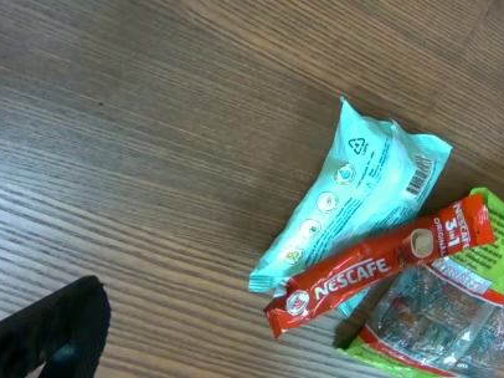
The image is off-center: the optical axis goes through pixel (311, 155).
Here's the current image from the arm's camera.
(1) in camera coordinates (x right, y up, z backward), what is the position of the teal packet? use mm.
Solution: [33, -22, -229]
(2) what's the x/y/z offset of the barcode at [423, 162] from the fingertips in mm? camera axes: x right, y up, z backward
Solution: [70, 29, -147]
